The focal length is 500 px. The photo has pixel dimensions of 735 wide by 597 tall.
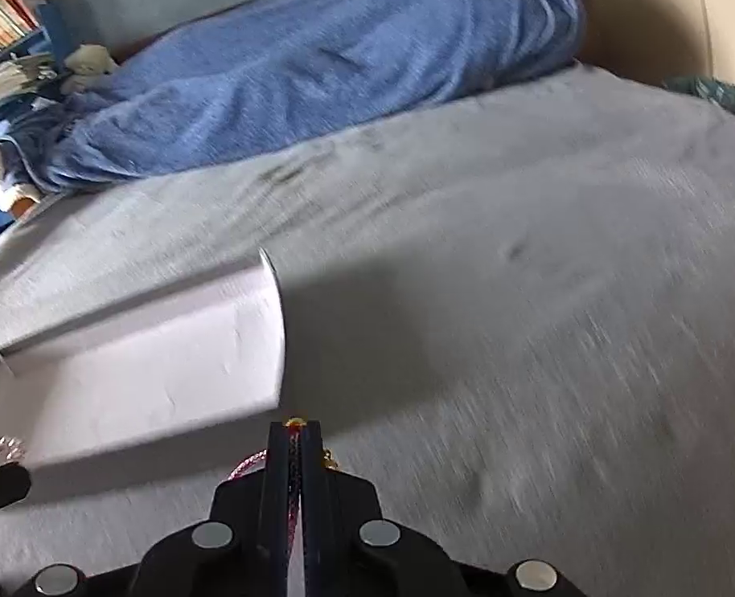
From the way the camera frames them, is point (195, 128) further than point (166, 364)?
Yes

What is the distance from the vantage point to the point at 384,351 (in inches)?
12.32

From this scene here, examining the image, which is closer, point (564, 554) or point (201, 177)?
point (564, 554)

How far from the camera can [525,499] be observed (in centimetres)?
20.0

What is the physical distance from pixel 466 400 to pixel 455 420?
1.5cm

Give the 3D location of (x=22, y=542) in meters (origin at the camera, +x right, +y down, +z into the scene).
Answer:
(-0.206, 0.151, 0.220)

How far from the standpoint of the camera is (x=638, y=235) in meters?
0.352

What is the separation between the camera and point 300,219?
547 millimetres

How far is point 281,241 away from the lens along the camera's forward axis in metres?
0.509

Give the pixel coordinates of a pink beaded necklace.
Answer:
(252, 460)

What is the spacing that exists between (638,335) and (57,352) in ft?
1.533

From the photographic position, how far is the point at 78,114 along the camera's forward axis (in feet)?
3.601

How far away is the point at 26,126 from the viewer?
967 millimetres

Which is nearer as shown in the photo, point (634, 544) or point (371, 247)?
point (634, 544)

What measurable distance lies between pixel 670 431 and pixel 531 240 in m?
0.213

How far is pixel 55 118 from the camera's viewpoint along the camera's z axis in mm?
1062

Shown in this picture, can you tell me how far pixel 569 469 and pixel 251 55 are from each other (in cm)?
110.6

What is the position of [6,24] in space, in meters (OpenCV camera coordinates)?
(-1.220, -1.011, 1.201)

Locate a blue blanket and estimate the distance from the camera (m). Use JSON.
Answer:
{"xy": [336, 48], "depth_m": 0.955}
